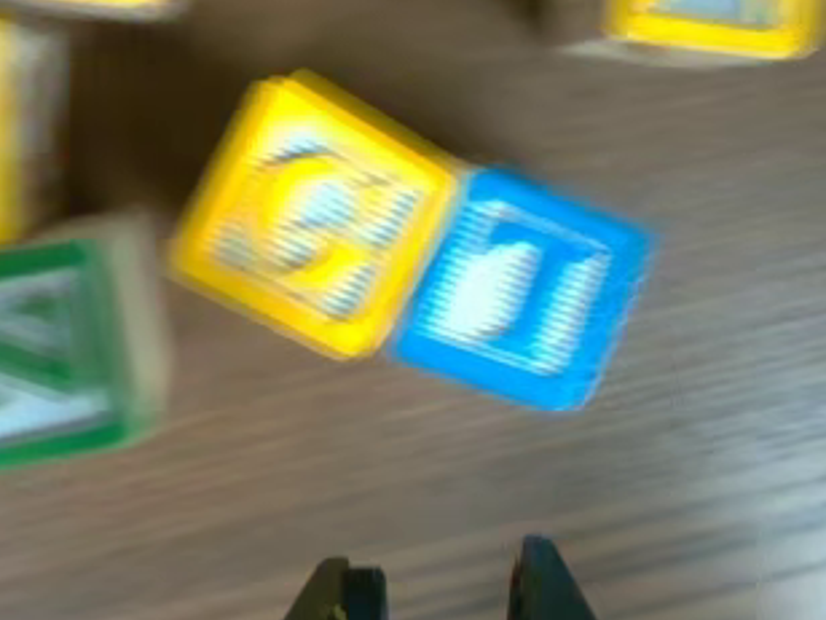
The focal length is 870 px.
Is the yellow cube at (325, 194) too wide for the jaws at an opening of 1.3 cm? Yes
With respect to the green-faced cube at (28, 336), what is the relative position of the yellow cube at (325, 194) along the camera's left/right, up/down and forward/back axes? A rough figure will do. 4 cm right, 2 cm up, 0 cm forward
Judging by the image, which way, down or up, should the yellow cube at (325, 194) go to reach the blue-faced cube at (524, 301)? Down
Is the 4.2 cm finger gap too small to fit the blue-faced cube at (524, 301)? No
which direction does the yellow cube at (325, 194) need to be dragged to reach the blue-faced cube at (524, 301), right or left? Right
